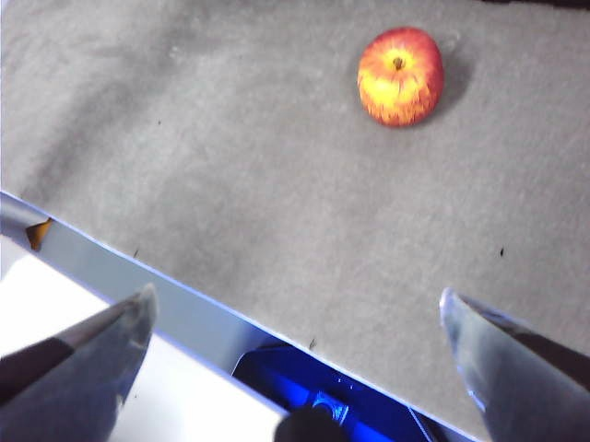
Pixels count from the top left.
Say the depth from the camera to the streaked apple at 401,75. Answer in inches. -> 12.6 inches
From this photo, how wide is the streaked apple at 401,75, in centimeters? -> 6.7 centimeters
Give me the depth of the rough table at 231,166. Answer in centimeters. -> 42.9 centimeters
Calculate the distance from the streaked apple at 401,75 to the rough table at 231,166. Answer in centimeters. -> 19.3 centimeters
